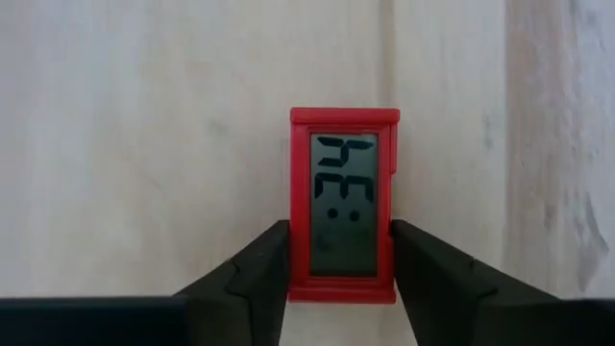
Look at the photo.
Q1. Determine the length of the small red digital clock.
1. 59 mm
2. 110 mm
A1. 1.

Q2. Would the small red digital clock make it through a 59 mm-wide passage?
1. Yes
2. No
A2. 1.

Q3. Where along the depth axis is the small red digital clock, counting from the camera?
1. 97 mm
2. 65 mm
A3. 1.

